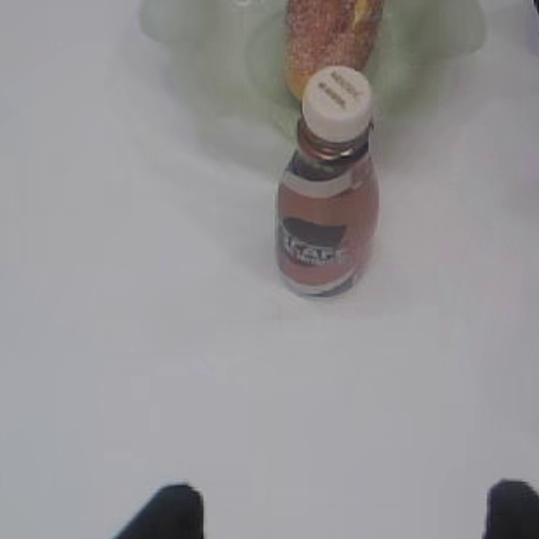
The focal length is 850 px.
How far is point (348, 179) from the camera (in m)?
0.428
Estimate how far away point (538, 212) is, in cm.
56.1
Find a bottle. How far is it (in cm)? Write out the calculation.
Position in the image: (329, 183)
Edges: (282, 181), (376, 181)
Apparent size = 376 − 282 = 94 px
Actual size ≈ 4.9 cm
Distance = focal length × actual size / apparent size = 850 × 4.9 / 94 = 44.3 cm
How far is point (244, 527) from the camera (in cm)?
47.2
